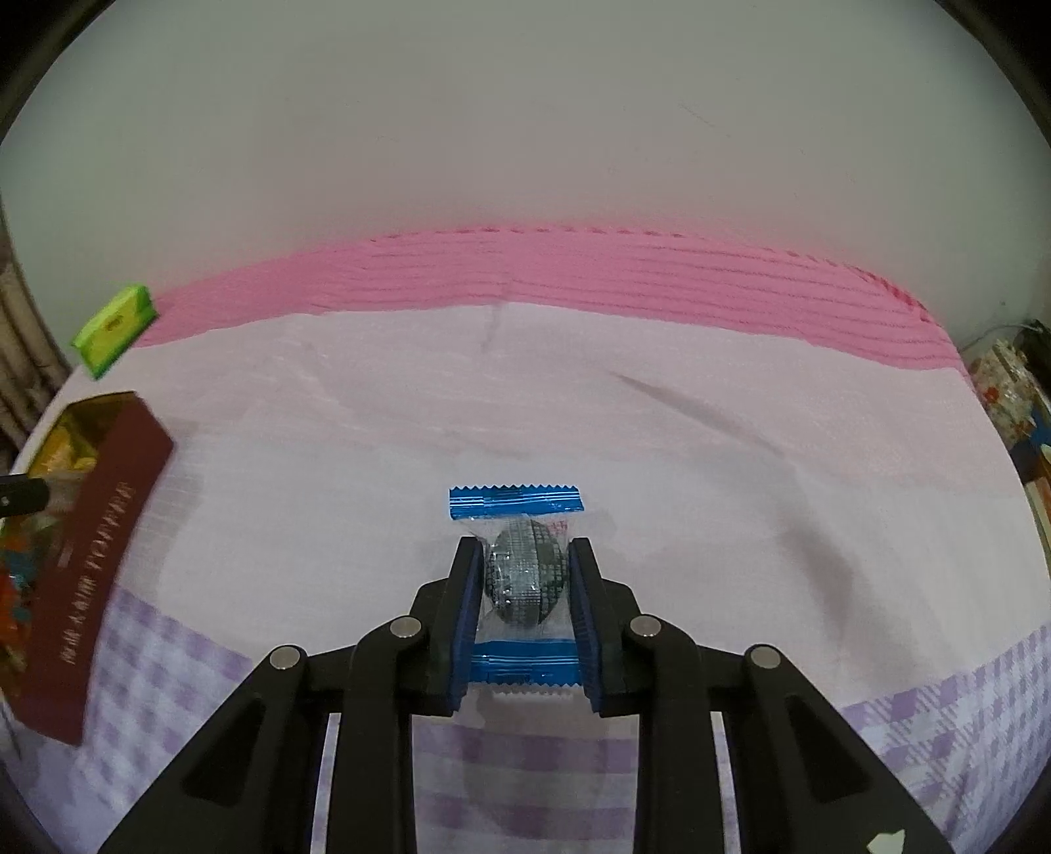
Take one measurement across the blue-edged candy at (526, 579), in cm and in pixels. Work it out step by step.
Physical size: about 3.2 cm
Endpoints: (526, 517), (526, 627)
Size in the image = 627 - 517 = 110 px
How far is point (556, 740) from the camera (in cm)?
10.8
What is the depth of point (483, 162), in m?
0.311
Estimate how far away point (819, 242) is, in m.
0.302
